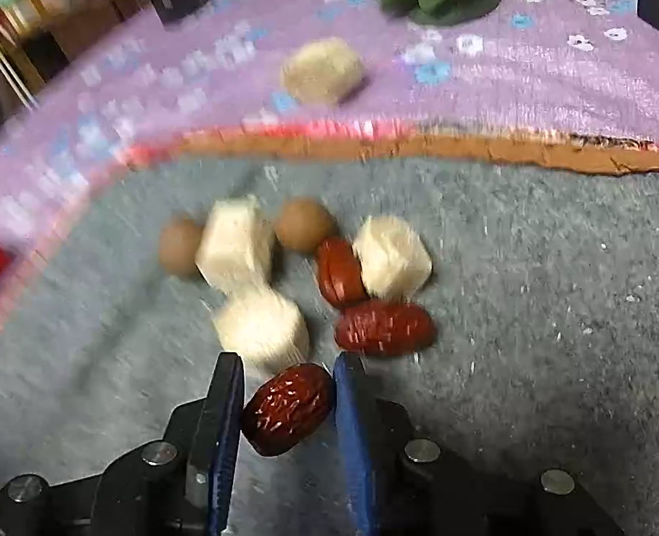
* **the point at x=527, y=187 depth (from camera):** 7 inches
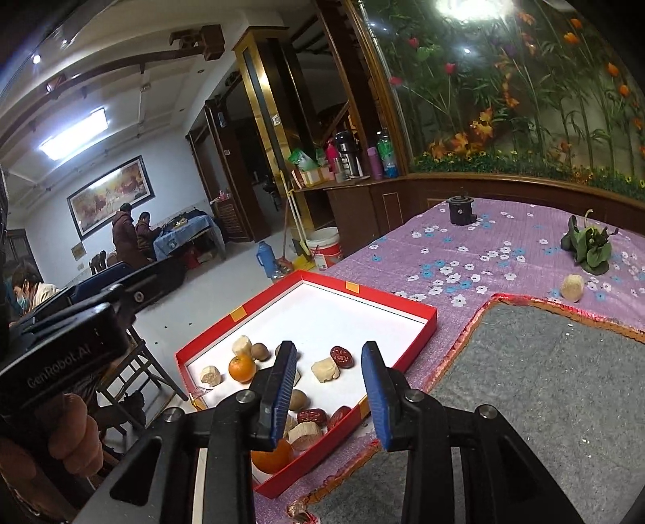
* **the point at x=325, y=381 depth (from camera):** 10 inches
